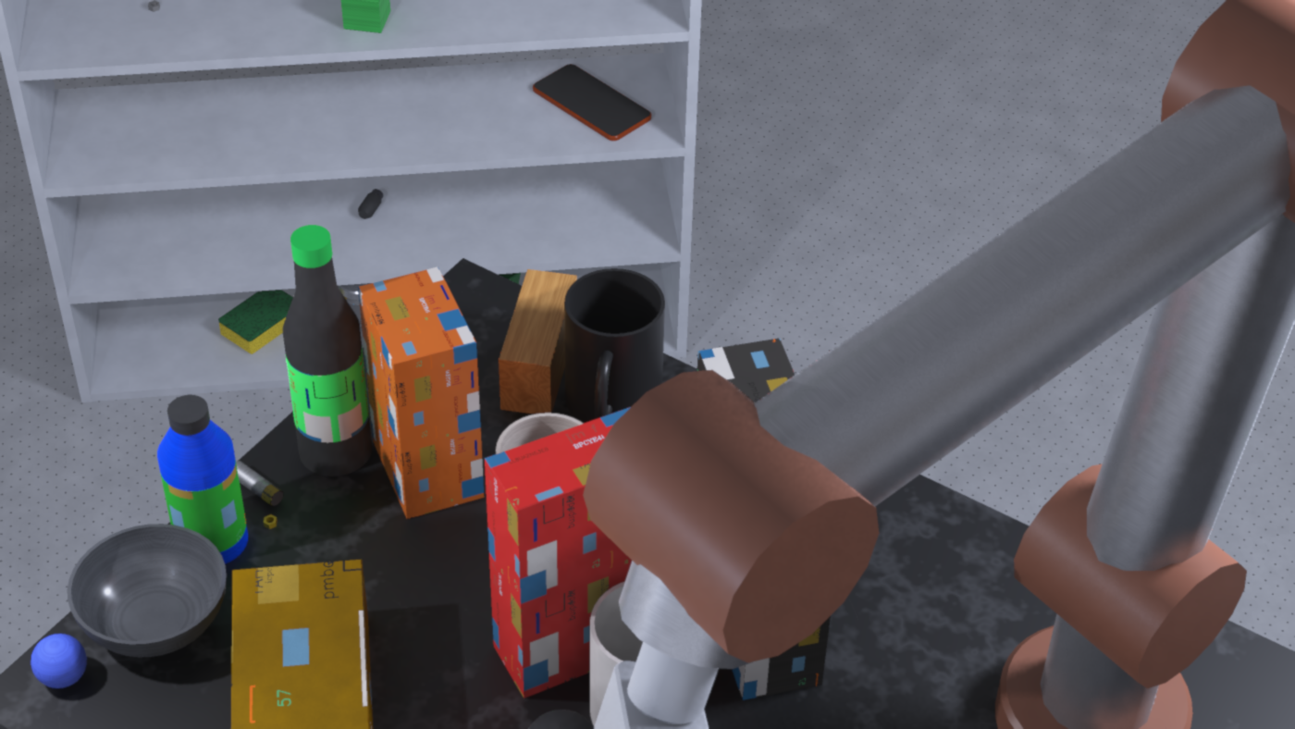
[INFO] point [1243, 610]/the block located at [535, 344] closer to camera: The block located at [535, 344]
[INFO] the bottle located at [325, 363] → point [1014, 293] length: 0.69 m
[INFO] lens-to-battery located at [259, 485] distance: 1.74 m
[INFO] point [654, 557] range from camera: 1.11 m
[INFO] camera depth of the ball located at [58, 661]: 1.58 m
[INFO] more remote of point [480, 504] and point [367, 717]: Point [480, 504]
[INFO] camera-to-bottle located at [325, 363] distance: 1.68 m
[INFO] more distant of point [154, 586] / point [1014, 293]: Point [154, 586]
